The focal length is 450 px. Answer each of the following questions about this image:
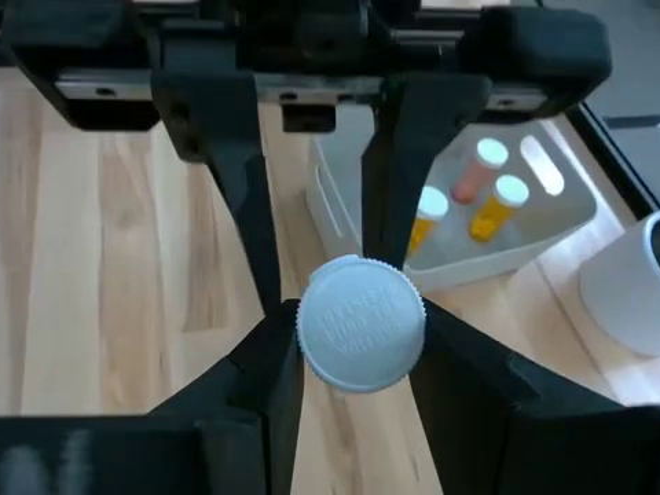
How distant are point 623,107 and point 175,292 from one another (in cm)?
236.2

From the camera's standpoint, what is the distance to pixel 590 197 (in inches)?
13.23

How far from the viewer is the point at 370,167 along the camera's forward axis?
16.2cm

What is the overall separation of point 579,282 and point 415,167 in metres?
0.319

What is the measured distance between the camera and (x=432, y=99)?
134mm

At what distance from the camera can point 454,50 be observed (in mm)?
154

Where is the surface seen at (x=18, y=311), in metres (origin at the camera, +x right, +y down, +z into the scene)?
(-0.208, 0.043, 0.291)

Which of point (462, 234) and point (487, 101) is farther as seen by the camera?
point (462, 234)

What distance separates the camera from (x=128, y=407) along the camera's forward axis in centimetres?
27.5

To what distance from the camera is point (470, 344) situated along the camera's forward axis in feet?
0.260

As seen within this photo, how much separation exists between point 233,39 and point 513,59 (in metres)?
0.086

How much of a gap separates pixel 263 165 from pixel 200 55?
0.036m

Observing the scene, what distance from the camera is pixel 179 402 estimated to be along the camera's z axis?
0.198 feet

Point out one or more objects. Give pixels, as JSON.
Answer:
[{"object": "pale translucent rounded plastic tub", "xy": [530, 233]}]

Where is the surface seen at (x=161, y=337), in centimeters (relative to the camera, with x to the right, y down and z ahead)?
(-11.4, 6.1, 30.1)

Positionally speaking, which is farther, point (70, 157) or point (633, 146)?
point (633, 146)

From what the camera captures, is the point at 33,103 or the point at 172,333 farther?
the point at 33,103

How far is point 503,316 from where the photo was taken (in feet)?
1.181
